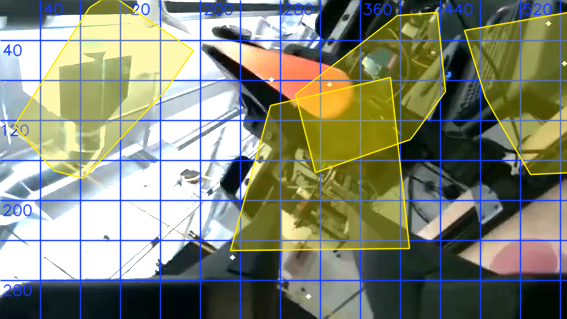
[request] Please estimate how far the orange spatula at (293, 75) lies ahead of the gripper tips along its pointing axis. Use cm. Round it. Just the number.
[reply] 3
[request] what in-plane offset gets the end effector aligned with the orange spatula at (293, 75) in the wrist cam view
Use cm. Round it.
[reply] left by 1, up by 5
